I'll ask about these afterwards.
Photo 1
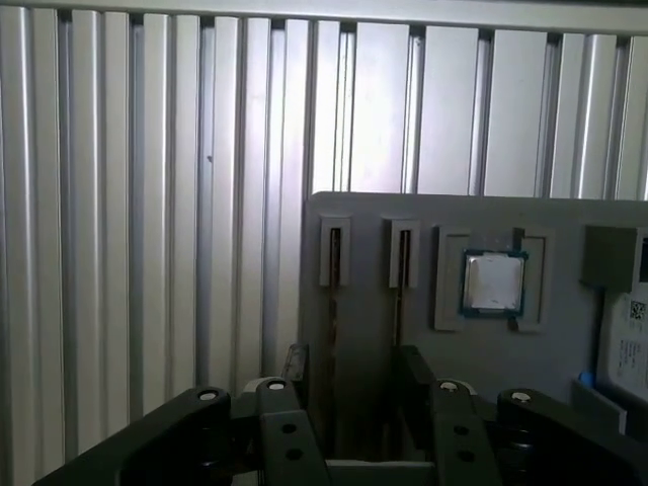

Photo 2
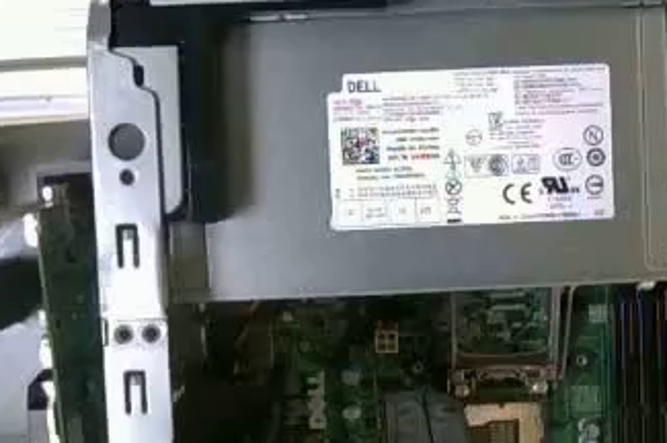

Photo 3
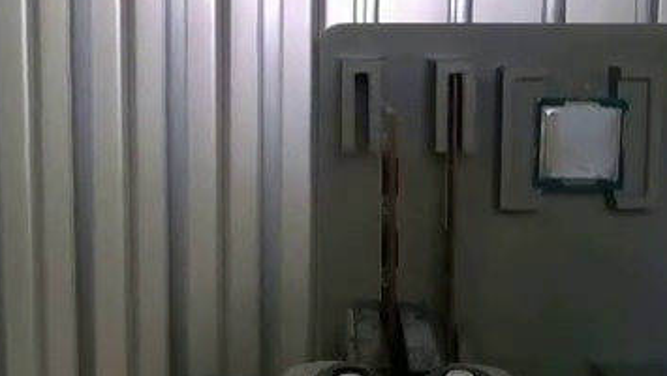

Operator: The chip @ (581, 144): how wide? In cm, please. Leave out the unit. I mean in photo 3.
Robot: 3.2
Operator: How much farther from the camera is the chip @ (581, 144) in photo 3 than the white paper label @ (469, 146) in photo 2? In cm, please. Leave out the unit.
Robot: 7.0
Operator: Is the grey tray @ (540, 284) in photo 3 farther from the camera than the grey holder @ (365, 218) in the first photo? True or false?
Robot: True
